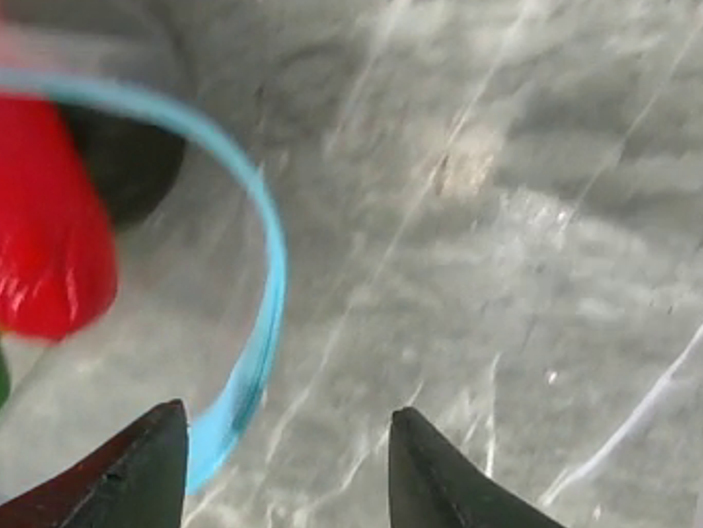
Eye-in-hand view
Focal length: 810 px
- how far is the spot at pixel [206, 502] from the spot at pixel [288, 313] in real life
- 10.0 centimetres
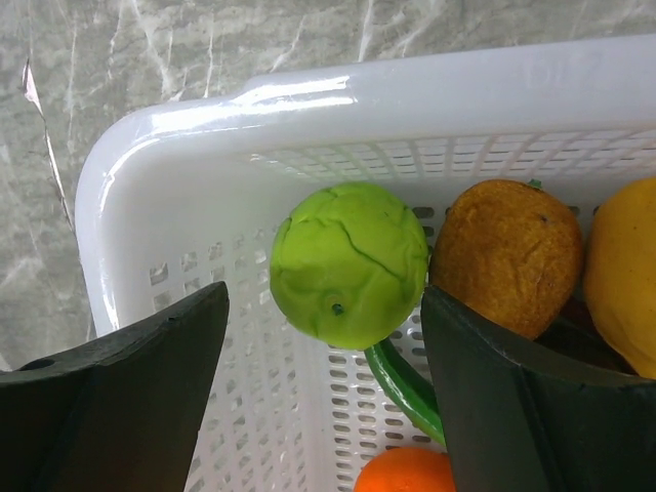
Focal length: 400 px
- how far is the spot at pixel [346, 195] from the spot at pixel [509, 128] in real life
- 7.0 centimetres
